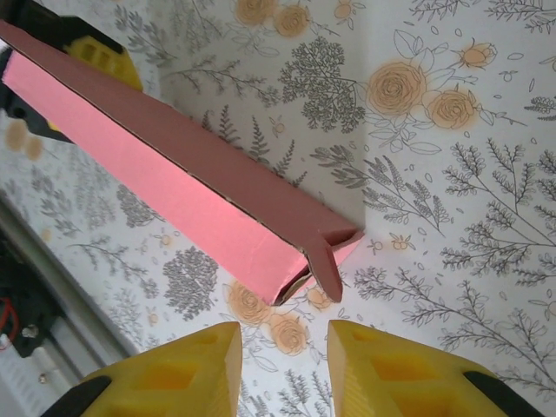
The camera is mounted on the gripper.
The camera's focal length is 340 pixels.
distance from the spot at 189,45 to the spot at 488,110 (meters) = 0.26
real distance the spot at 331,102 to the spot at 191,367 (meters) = 0.23
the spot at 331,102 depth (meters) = 0.26
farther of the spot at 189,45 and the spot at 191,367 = spot at 189,45
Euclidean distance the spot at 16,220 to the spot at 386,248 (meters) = 0.41
